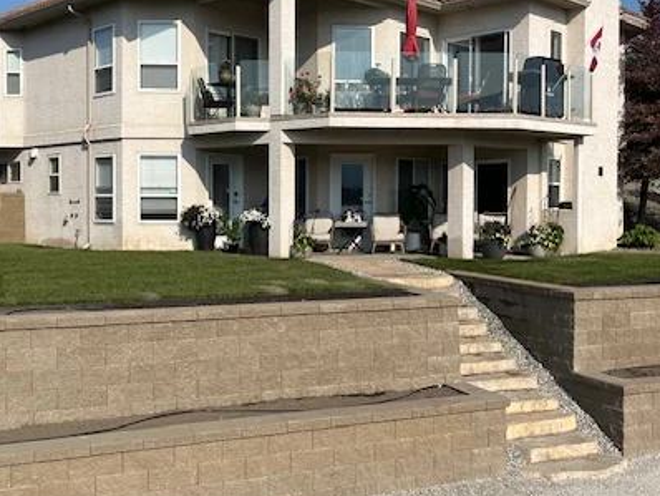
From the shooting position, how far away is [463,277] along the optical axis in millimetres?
13474

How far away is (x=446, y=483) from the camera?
27.7 feet

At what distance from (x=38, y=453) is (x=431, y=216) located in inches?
535

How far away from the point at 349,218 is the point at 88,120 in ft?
23.5

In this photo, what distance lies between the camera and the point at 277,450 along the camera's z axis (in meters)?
7.59

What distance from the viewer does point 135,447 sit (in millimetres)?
6994

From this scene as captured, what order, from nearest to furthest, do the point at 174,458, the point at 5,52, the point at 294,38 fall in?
the point at 174,458 < the point at 294,38 < the point at 5,52

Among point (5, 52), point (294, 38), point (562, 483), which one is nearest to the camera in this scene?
point (562, 483)

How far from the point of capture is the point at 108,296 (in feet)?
32.6

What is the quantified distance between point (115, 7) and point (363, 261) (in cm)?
896

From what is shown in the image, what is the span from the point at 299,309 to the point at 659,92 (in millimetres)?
17384

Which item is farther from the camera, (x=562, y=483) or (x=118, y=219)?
(x=118, y=219)

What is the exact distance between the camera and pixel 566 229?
19518mm

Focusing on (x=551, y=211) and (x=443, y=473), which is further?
(x=551, y=211)

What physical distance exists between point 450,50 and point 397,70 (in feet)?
13.8

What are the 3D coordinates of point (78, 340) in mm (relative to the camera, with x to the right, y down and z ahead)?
(-2500, 921, 7875)

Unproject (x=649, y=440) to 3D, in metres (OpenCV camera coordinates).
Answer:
(3.99, 2.40, 9.82)

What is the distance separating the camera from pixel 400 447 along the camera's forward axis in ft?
26.9

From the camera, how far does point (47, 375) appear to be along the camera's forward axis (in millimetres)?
7741

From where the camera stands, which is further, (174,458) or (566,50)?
(566,50)

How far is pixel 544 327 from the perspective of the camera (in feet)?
36.5

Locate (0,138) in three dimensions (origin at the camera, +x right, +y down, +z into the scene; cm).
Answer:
(-928, -310, 2217)

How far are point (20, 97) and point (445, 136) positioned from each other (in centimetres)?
1279
